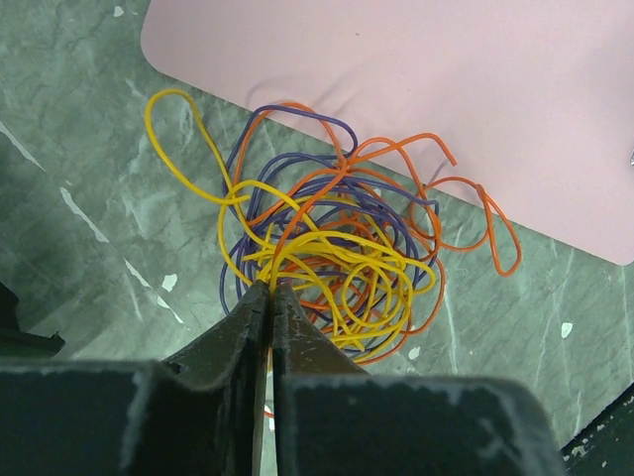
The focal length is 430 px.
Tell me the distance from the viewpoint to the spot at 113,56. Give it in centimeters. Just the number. 18.0
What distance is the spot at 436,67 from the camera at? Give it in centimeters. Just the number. 22.3
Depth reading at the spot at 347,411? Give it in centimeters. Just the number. 3.2
